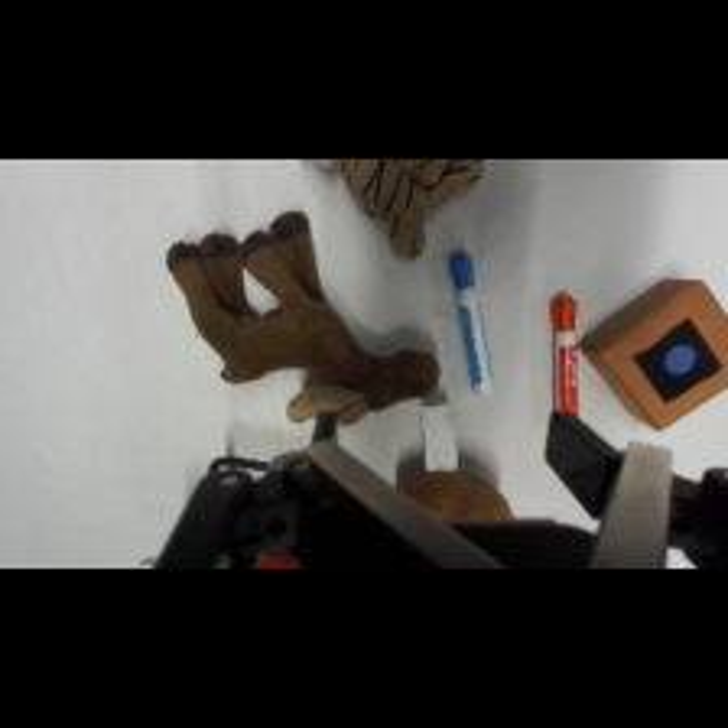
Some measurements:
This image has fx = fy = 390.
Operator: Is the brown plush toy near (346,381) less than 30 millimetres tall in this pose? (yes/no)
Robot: no
